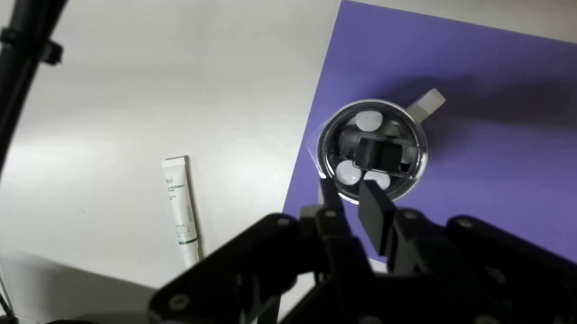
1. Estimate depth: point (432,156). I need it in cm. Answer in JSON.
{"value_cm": 34.2}
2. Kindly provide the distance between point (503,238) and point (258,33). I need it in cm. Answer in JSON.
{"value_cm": 33.1}
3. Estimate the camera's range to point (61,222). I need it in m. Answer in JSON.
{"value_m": 0.495}
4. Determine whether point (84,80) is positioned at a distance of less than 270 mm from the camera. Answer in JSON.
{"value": false}
